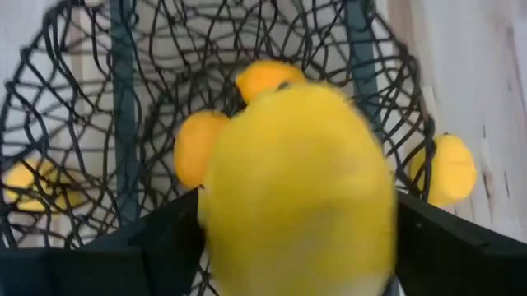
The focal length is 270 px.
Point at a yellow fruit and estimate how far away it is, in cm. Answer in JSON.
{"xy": [203, 124], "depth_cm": 22.6}
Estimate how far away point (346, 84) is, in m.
0.293
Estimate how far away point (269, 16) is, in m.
0.301
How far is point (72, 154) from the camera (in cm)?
30.1
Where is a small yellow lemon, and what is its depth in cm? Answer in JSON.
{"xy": [454, 173], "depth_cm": 24.1}
